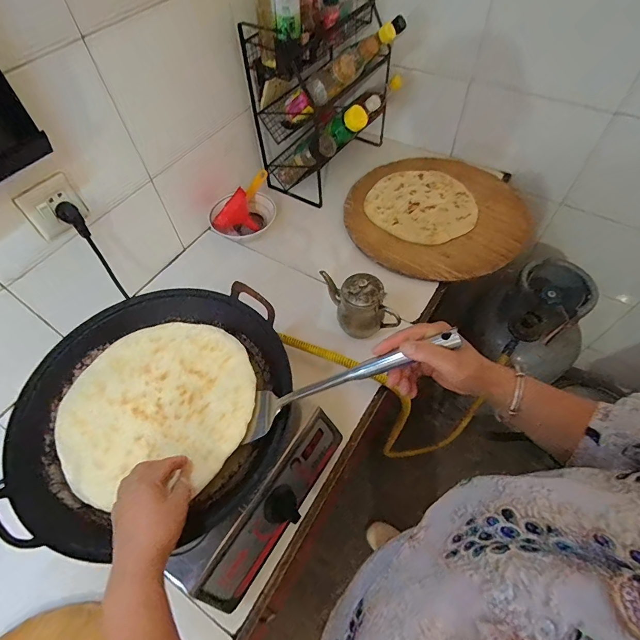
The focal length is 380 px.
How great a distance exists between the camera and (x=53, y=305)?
2.331ft

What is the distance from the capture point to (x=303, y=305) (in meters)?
0.84

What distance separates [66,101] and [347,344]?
0.64 meters

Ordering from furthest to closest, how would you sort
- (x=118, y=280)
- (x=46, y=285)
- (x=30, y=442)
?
1. (x=118, y=280)
2. (x=46, y=285)
3. (x=30, y=442)

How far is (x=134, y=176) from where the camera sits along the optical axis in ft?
2.45

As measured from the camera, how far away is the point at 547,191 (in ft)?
4.32

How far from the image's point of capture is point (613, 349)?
1.29 meters

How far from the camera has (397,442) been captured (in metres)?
1.31

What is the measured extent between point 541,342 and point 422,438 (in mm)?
527

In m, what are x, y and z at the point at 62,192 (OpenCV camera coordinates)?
(-0.438, -0.217, 0.640)

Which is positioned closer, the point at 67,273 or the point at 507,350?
the point at 67,273

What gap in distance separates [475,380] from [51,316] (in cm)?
75.2

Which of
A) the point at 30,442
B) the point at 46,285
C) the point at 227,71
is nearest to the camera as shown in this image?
the point at 30,442

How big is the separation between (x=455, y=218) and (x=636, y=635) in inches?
34.06

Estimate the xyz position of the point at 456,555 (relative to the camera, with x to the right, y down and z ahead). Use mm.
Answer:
(102, 175, 281)

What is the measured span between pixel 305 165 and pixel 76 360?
682 mm

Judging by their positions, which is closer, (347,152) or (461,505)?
(461,505)

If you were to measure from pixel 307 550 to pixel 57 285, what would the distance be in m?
1.10

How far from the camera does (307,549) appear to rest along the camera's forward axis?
125.4 centimetres

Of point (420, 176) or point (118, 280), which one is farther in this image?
point (420, 176)

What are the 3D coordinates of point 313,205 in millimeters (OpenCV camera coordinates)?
(-19, -313, 1024)

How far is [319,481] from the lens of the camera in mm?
630

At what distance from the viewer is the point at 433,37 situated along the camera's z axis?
1.00 m
